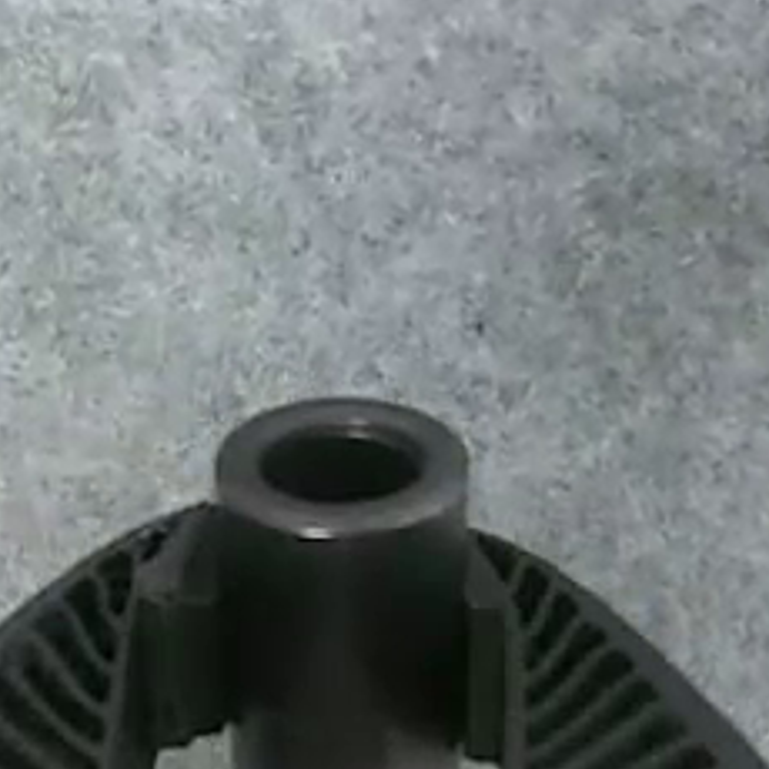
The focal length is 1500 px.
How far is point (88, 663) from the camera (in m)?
0.110
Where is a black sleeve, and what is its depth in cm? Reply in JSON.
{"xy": [339, 633], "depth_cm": 11.8}
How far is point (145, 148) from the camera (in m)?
0.258
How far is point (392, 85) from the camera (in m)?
0.266
